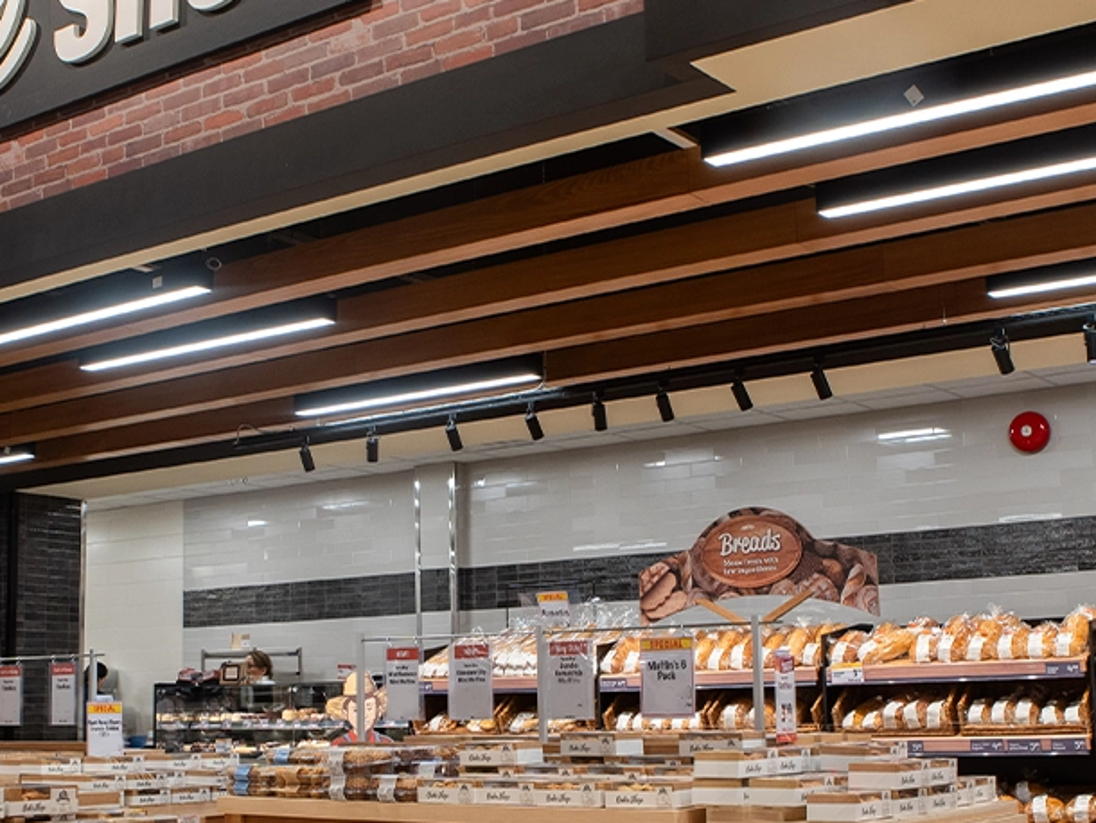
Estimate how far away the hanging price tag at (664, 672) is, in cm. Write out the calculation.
Endpoints: (667, 636), (667, 718)
Physical size ≈ 31.9 cm
Size in the image = 718 - 636 = 82 px
Focal length ≈ 1610 px
Depth = focal length * physical size / size in the image = 1610 * 31.9 / 82 = 626.3 cm
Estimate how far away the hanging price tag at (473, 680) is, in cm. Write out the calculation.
Endpoints: (471, 639), (470, 721)
Physical size ≈ 34.4 cm
Size in the image = sqrt((471 - 470)^2 + (721 - 639)^2) = 82 px
Depth = focal length * physical size / size in the image = 1610 * 34.4 / 82 = 675.4 cm
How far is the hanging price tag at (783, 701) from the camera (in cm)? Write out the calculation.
Endpoints: (780, 647), (786, 743)
Physical size ≈ 39.6 cm
Size in the image = sqrt((786 - 780)^2 + (743 - 647)^2) = 96 px
Depth = focal length * physical size / size in the image = 1610 * 39.6 / 96 = 664.1 cm
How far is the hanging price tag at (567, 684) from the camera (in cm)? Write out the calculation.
Endpoints: (571, 639), (569, 720)
Physical size ≈ 33.1 cm
Size in the image = sqrt((571 - 569)^2 + (720 - 639)^2) = 81 px
Depth = focal length * physical size / size in the image = 1610 * 33.1 / 81 = 657.9 cm
